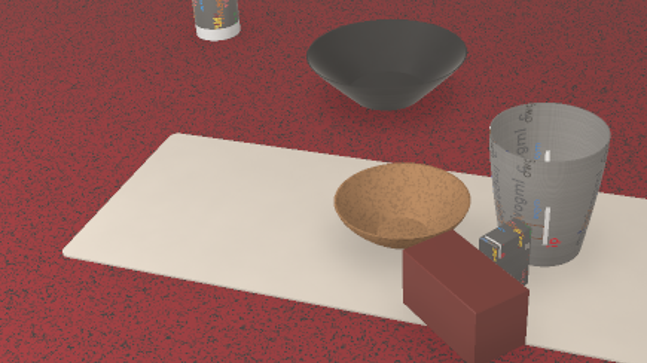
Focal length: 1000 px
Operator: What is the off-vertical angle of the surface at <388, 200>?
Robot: ~50°
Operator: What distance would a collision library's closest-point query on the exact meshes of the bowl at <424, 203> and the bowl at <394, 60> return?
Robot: ~12.2 centimeters
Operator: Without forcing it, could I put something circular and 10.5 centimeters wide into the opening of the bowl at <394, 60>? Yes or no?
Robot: Yes
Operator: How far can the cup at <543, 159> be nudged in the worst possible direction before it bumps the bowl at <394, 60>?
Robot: ~18.1 centimeters
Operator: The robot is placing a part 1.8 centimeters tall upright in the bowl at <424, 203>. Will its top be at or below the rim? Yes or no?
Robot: Yes
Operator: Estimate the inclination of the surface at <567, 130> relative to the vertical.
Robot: ~5°
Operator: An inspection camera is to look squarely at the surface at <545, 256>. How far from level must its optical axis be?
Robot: ~10°
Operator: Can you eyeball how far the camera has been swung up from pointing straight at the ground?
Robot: ~57°
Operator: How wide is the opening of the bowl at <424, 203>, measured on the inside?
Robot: ~11.3 centimeters
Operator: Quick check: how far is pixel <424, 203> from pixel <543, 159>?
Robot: ~11.2 centimeters
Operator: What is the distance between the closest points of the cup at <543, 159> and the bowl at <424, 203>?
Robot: ~2.0 centimeters
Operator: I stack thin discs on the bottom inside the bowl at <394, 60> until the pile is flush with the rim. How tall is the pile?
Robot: ~4.5 centimeters
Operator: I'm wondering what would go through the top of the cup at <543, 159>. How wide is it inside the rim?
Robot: ~9.3 centimeters
